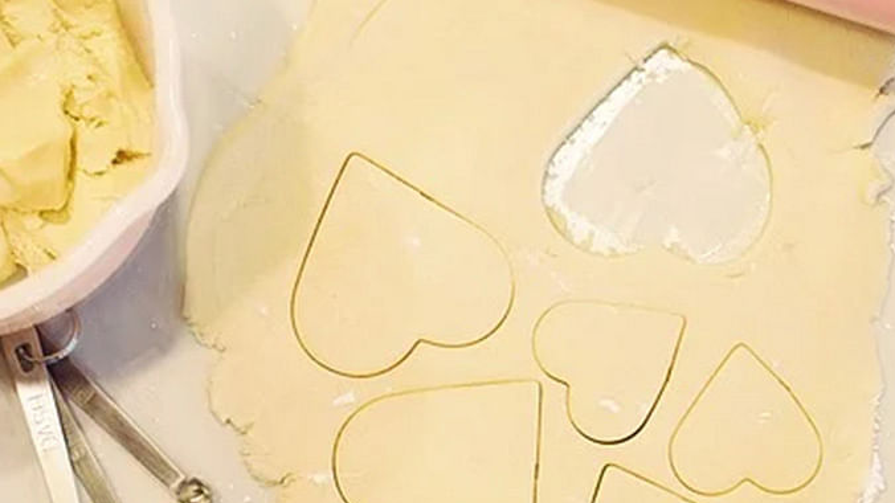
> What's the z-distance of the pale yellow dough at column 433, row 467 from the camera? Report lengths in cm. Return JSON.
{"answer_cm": 89.5}
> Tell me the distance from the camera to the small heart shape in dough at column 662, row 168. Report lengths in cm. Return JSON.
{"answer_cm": 91.6}
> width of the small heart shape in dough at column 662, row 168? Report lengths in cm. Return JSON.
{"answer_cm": 7.7}
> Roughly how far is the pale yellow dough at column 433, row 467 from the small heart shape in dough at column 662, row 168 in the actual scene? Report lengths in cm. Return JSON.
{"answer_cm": 12.7}
